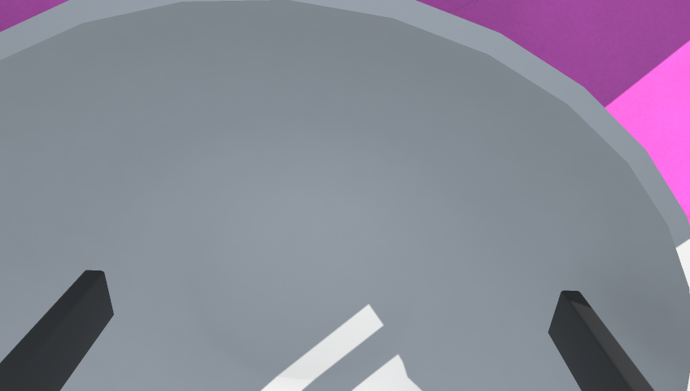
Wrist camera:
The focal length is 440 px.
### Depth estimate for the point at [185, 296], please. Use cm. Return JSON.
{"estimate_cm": 13.1}

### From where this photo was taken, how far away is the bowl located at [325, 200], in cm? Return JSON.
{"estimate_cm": 11.8}

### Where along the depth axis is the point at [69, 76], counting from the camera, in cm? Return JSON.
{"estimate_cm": 7.4}

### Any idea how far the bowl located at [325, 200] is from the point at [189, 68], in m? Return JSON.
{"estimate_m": 0.050}

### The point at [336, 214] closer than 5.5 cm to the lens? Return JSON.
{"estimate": false}

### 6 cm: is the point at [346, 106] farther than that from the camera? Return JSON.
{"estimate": true}

